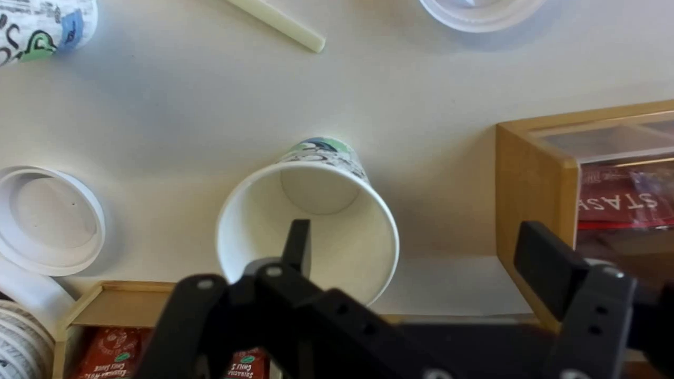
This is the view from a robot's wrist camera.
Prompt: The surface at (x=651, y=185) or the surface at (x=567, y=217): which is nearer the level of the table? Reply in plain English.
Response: The surface at (x=651, y=185) is lower.

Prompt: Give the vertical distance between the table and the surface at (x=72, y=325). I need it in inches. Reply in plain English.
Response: Its height is 2.0 inches.

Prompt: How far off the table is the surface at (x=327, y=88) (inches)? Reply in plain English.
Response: Its height is 0.0 inches.

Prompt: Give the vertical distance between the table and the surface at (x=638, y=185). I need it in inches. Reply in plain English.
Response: It's 2.7 inches up.

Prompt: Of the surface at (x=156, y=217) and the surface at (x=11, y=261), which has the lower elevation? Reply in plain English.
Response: The surface at (x=156, y=217) is lower.

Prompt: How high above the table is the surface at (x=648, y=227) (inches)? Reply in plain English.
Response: It's 3.4 inches up.

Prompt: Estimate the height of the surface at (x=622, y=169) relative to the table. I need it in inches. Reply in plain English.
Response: Its height is 2.4 inches.

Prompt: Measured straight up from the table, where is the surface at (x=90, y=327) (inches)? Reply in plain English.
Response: It's 1.7 inches up.

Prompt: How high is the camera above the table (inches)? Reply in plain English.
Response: It's 10.9 inches up.

